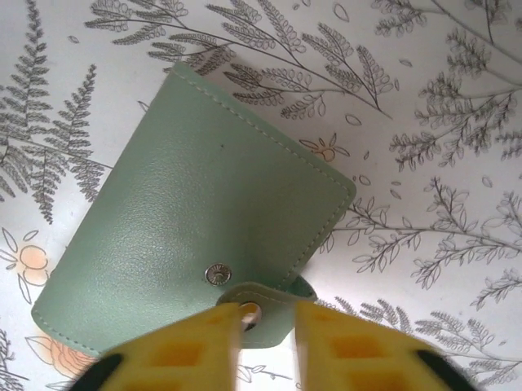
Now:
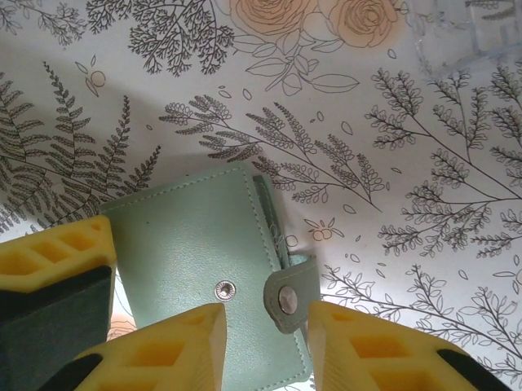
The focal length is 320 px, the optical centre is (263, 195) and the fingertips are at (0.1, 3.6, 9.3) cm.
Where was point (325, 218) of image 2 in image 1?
[324, 135]
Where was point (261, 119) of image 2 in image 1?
[228, 11]
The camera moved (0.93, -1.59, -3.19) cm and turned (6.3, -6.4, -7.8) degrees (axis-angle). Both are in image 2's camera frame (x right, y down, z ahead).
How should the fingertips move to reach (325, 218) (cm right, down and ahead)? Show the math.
Match in image 1: (324, 135)
Lens distortion: small
With the camera's turn undone = (324, 135) rotated by (-6.3, 6.4, 7.8) degrees = (366, 181)
Disparity in x = 366 − 325 = 41 px
Pixels from centre = 366 − 263 = 103 px
Depth = (focal length × move right − pixels from centre × move ahead) ÷ disparity = (320 × 0.93 − 103 × (-3.19)) ÷ 41 = (297.6 − (-328.57)) ÷ 41 = 626.17 ÷ 41 = 15.3 cm
Right of the camera = (x − centre x) × depth ÷ focal length = (325 − 263) × 15.3 ÷ 320 = 3.0 cm
Down from the camera = (y − centre y) × depth ÷ focal length = (218 − 195) × 15.3 ÷ 320 = 1.1 cm
From the fingertips = (right, down, depth) − fingertips = (3.0, 1.1, 15.3) − (0.1, 3.6, 9.3) = (2.9, -2.5, 6.0) cm
If I closed now, would that point be between the fingertips? no
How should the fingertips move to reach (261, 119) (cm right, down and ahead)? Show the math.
Match in image 1: (228, 11)
Lens distortion: small
With the camera's turn undone = (228, 11) rotated by (-6.3, 6.4, 7.8) degrees = (286, 55)
Disparity in y = 55 − 119 = -64 px
Pixels from centre = 55 − 195 = -140 px
Depth = (focal length × move down − pixels from centre × move ahead) ÷ disparity = (320 × (-1.59) − (-140) × (-3.19)) ÷ (-64) = (-508.8 − 446.6) ÷ (-64) = -955.4 ÷ (-64) = 14.9 cm
Right of the camera = (x − centre x) × depth ÷ focal length = (261 − 263) × 14.9 ÷ 320 = -0.1 cm
Down from the camera = (y − centre y) × depth ÷ focal length = (119 − 195) × 14.9 ÷ 320 = -3.5 cm
From the fingertips = (right, down, depth) − fingertips = (-0.1, -3.5, 14.9) − (0.1, 3.6, 9.3) = (-0.2, -7.1, 5.6) cm
If I closed now, would that point be between the fingertips? no
